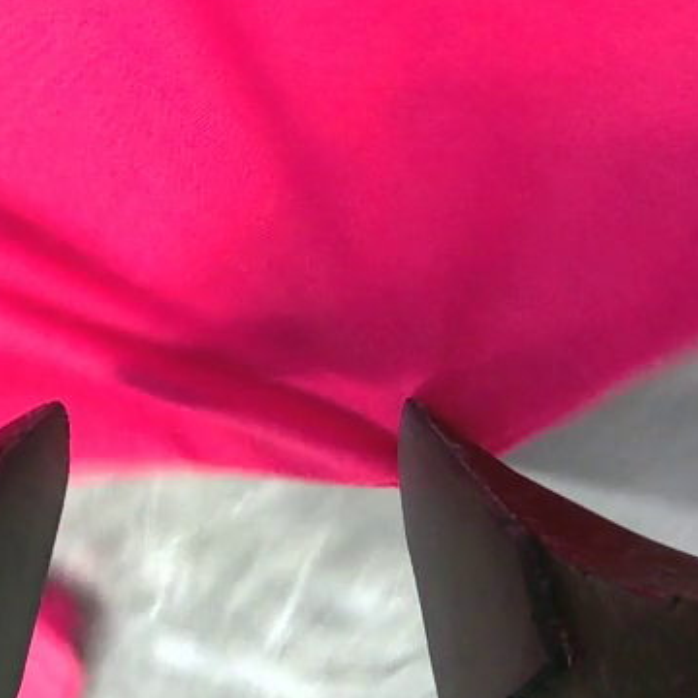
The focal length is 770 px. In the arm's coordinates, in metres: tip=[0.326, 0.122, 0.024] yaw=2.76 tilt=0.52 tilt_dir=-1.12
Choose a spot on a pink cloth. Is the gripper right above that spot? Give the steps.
Pink cloth: pixel (227, 159)
Where the gripper would land: (259, 386)
Gap right in the picture ≈ -0.005 m
Gap up in the picture ≈ 0.048 m
Picture right, in the arm's axes = (cos(yaw), sin(yaw)) = (cos(2.76), sin(2.76)) = (-0.928, 0.372)
Picture up, in the arm's axes = (-sin(yaw), cos(yaw)) = (-0.372, -0.928)
Move = gap right * picture right + gap up * picture up = -0.005 * (-0.928, 0.372) + 0.048 * (-0.372, -0.928) = (-0.013, -0.046) m
Goal = tip + move = (0.326, 0.122) + (-0.013, -0.046) = (0.313, 0.076) m
Distance to move = sqrt((-0.013)^2 + (-0.046)^2) = 0.048 m
Lined up (within 0.02 m)? 0.048 >= 0.02, so no
